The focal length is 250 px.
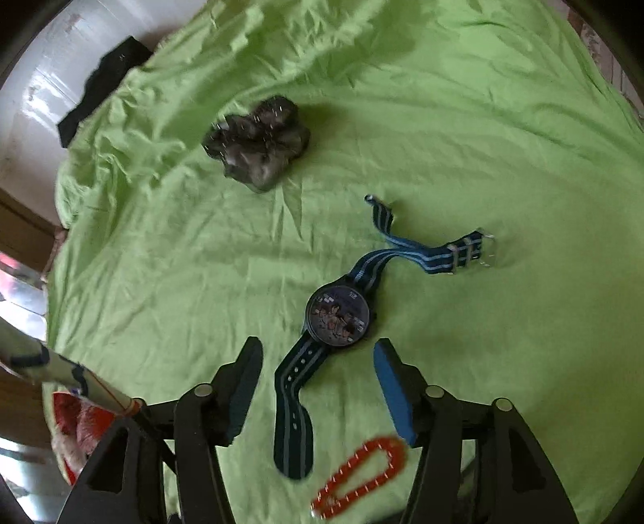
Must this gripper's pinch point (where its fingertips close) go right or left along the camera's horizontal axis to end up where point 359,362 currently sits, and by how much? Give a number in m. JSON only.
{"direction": "right", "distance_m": 0.023}

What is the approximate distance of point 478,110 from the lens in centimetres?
15.3

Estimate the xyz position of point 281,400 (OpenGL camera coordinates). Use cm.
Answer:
(-1.9, -6.3, -11.5)

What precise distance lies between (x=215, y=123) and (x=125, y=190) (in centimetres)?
26.4

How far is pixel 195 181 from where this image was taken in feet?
0.79

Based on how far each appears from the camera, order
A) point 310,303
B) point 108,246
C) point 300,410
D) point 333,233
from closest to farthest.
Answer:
point 300,410 < point 310,303 < point 333,233 < point 108,246

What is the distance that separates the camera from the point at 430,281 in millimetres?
138

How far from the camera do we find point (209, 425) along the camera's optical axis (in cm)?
6.2

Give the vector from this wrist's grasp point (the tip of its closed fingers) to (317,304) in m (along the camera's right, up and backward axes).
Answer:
(-0.001, 0.021, -0.015)

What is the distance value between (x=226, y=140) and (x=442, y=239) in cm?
18.6

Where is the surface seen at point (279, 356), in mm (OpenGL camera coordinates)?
(-24, -50, -152)

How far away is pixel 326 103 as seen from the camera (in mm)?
205

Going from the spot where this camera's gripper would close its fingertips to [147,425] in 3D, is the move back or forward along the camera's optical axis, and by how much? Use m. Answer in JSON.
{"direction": "back", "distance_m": 0.075}

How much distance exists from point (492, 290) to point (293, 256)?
133mm

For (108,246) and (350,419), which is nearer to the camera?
(350,419)

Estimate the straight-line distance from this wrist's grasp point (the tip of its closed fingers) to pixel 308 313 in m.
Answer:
0.02

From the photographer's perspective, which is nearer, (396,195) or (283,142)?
(396,195)

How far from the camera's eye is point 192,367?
0.561ft

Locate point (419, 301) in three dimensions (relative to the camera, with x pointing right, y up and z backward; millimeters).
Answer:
(60, -14, -137)

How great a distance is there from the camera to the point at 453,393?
0.11 meters

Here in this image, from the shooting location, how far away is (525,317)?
0.11 meters

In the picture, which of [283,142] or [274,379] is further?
[283,142]

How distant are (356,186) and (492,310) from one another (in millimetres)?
128

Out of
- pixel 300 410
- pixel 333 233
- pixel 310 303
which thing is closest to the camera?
pixel 300 410

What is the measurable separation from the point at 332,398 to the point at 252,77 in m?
0.32

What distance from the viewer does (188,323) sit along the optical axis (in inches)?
7.31

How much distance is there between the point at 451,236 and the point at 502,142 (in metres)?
0.11
